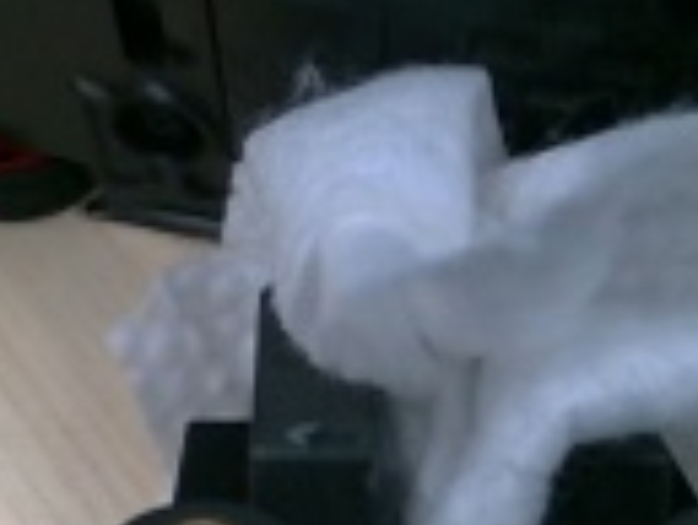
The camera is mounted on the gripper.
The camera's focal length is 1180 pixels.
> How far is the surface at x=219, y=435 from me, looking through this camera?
Looks like 84 mm.
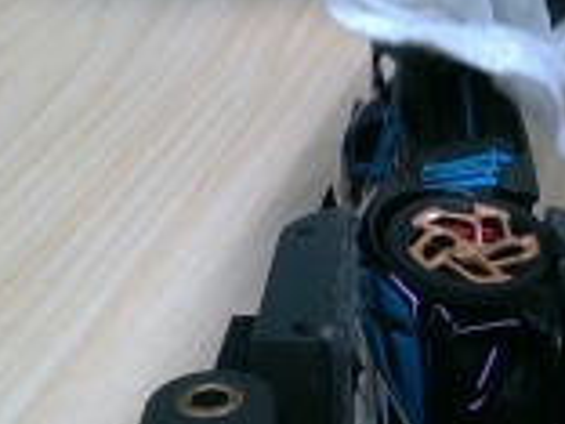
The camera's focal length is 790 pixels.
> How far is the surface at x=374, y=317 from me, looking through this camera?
Looks like 82 mm.
